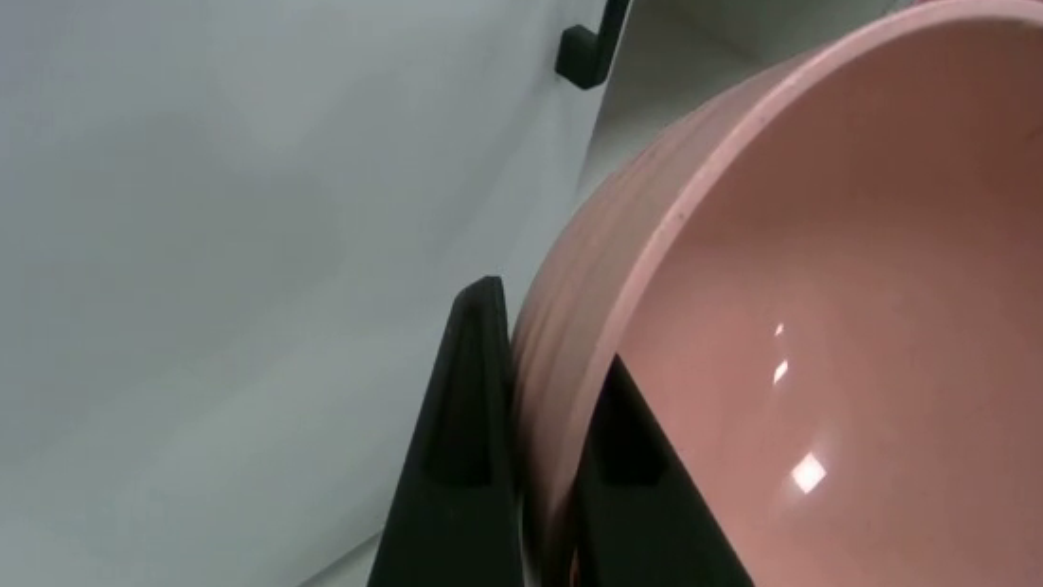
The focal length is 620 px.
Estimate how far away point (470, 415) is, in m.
0.091
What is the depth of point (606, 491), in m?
0.077
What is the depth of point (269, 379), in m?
0.316
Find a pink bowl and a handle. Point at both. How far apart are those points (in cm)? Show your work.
Pink bowl: at (816, 266), depth ≈ 15.2 cm
Handle: at (585, 50), depth ≈ 26.7 cm
Gap in the image plane ≈ 11.3 cm
Depth gap = 26.7 − 15.2 = 11.5 cm
Straight-line distance = √(gap in the image plane² + depth gap²) = √(11.3² + 11.5²) = 16.1 cm
